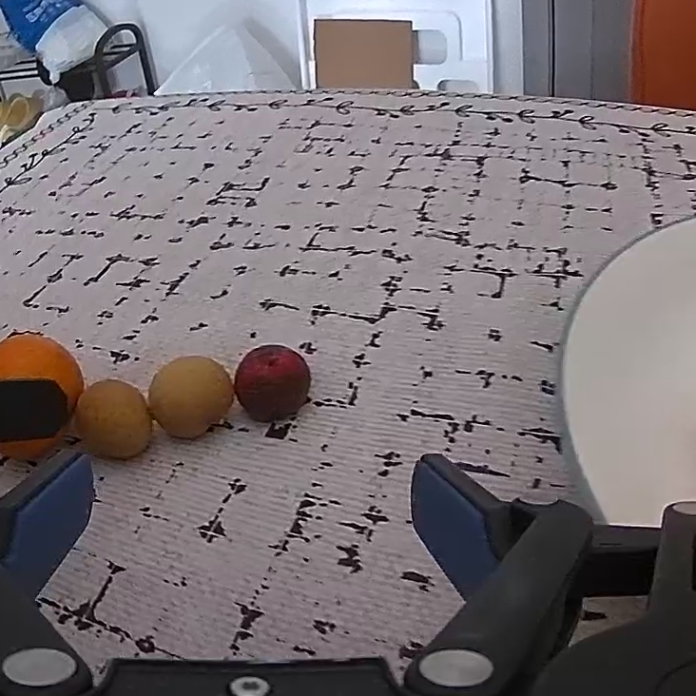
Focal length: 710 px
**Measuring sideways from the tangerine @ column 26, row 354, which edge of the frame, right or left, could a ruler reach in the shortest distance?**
left

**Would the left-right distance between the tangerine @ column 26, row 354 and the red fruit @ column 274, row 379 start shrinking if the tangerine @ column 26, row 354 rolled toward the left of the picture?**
no

